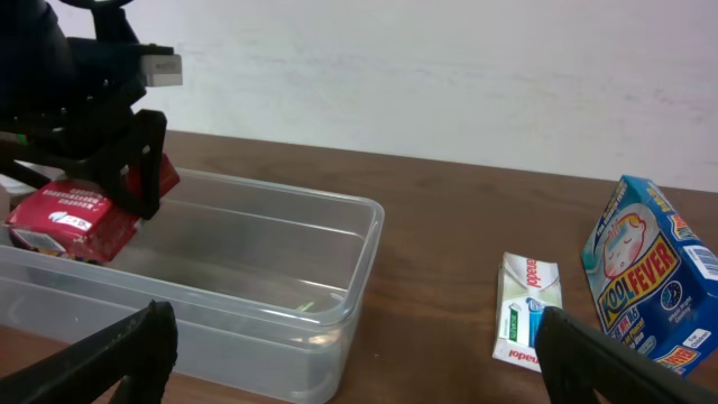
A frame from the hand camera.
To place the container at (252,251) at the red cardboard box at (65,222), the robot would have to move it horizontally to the left in the image.
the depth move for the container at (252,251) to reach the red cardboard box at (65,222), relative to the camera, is closer
